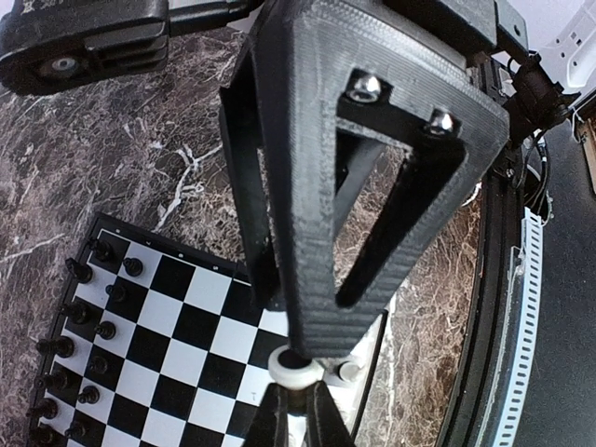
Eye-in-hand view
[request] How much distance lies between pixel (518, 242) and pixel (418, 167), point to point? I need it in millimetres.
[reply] It's about 380 millimetres.
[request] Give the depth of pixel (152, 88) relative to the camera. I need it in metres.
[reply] 0.329 metres, roughly.
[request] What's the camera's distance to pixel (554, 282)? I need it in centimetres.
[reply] Looks like 33.9 centimetres.
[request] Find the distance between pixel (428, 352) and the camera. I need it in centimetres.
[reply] 28.4 centimetres or so.
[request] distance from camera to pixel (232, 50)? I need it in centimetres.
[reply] About 36.9 centimetres.
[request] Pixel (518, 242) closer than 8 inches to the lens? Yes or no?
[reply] No
